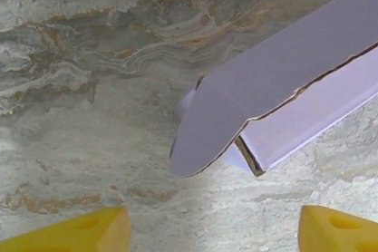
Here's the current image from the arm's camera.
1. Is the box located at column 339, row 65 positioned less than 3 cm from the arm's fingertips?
no
